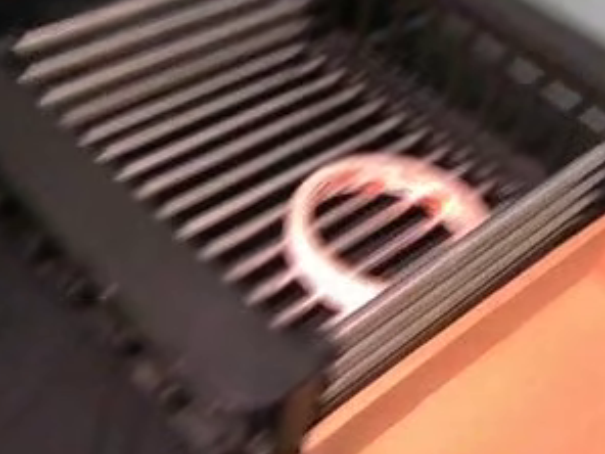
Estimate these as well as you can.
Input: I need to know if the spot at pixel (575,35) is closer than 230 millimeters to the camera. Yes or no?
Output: no
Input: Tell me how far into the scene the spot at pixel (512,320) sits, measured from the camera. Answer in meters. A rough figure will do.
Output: 0.35 meters or so.
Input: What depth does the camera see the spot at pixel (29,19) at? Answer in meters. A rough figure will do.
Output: It's about 0.50 meters away.
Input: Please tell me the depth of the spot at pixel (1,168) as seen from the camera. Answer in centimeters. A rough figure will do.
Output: 28 centimeters or so.
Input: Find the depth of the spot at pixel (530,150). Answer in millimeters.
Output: The depth is 416 millimeters.
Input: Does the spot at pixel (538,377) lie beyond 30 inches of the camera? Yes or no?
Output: no
